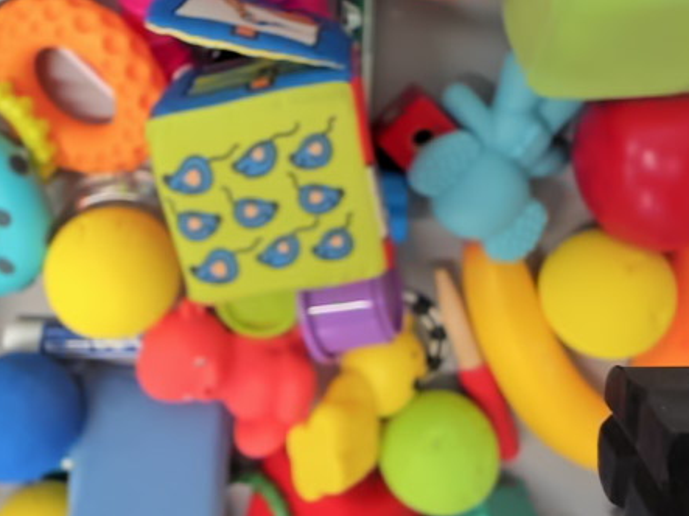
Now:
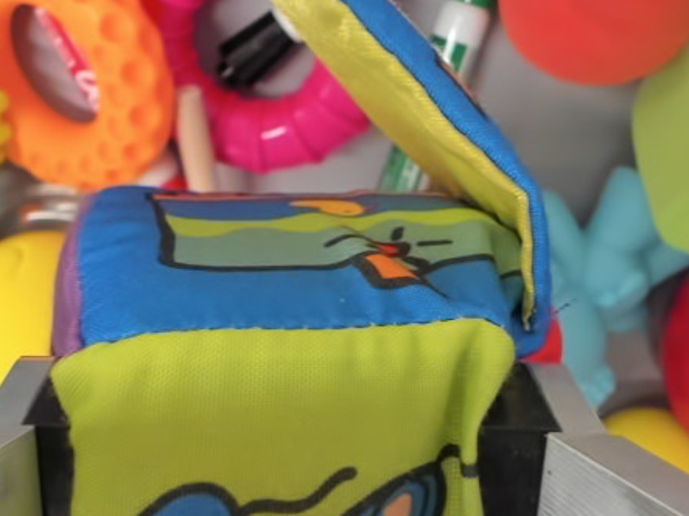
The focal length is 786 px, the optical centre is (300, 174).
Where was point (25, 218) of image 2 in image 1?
[81, 204]
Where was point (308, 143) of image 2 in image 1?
hidden
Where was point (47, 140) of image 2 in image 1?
[81, 142]
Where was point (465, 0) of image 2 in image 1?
out of view
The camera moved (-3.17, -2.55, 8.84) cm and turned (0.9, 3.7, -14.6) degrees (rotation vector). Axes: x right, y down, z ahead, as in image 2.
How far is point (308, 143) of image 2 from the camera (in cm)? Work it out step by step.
In image 1: hidden, so can't triangulate
Estimated depth ≈ 27.3 cm
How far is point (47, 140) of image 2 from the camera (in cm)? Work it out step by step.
In image 1: (81, 142)
Lens distortion: small
Corrected for the turn = (81, 142) rotated by (-0.9, -3.7, 14.6) degrees = (40, 92)
Shift in y = 92 - 140 = -48 px
Pixels from centre = 92 - 174 = -82 px
Depth = (focal length × move down - pixels from centre × move ahead) / shift = (786 × (-2.55) - (-82) × 8.84) / (-48) = (-2004.3 - (-724.88)) / (-48) = -1279.42 / (-48) = 26.7 cm
